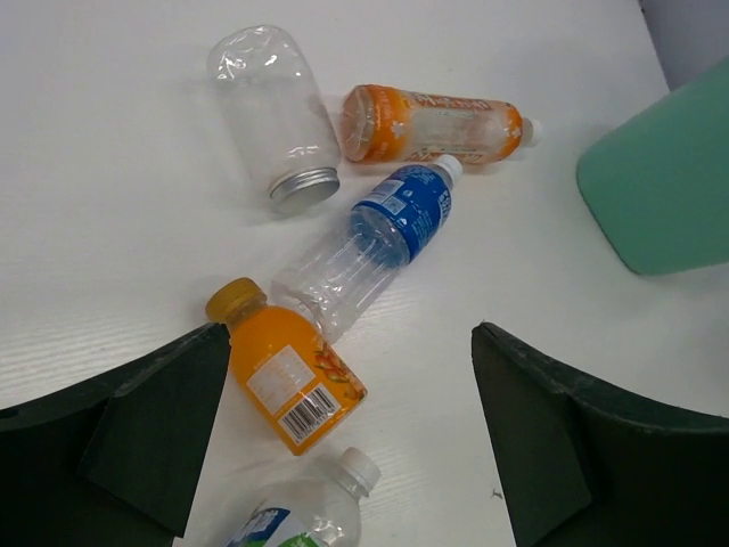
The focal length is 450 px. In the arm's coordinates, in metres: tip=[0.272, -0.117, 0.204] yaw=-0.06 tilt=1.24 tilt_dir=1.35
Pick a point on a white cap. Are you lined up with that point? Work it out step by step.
White cap: pixel (362, 470)
Where the gripper would land if lowered straight down: (260, 371)
Offset right in the image ≈ 0.075 m
Offset up in the image ≈ -0.060 m
Image right, in the arm's axes = (cos(yaw), sin(yaw)) = (cos(-0.06), sin(-0.06)) = (0.998, -0.060)
Image up, in the arm's axes = (-sin(yaw), cos(yaw)) = (0.060, 0.998)
Move = offset right × image right + offset up × image up = 0.075 × (0.998, -0.060) + (-0.060) × (0.060, 0.998) = (0.071, -0.064) m
Goal = tip + move = (0.272, -0.117) + (0.071, -0.064) = (0.343, -0.181) m
Distance to move = √(0.071² + (-0.064)²) = 0.096 m
Lined up (within 0.02 m)? 0.096 ≥ 0.02, so no
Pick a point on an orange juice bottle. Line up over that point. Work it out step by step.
Orange juice bottle: pixel (292, 375)
Where the gripper would land if lowered straight down: (260, 371)
Offset right in the image ≈ 0.018 m
Offset up in the image ≈ -0.002 m
Image right, in the arm's axes = (cos(yaw), sin(yaw)) = (cos(-0.06), sin(-0.06)) = (0.998, -0.060)
Image up, in the arm's axes = (-sin(yaw), cos(yaw)) = (0.060, 0.998)
Move = offset right × image right + offset up × image up = 0.018 × (0.998, -0.060) + (-0.002) × (0.060, 0.998) = (0.018, -0.003) m
Goal = tip + move = (0.272, -0.117) + (0.018, -0.003) = (0.290, -0.120) m
Distance to move = √(0.018² + (-0.003)²) = 0.018 m
Already lined up (within 0.02 m)? 0.018 < 0.02, so yes
